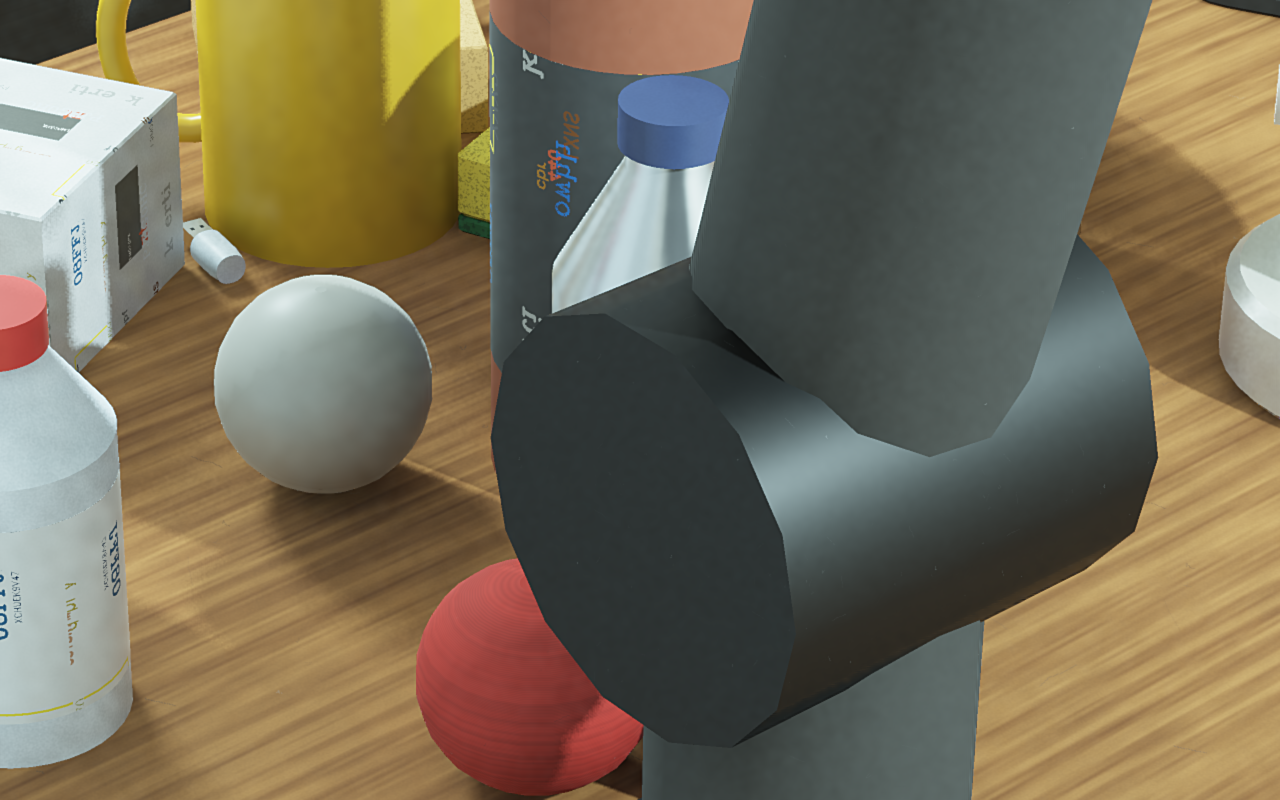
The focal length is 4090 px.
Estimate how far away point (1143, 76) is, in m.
1.510
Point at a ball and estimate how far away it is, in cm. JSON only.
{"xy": [323, 384], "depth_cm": 121.6}
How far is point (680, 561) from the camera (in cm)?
91.2
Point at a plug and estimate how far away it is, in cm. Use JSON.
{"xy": [213, 251], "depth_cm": 136.4}
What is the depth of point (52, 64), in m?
1.504
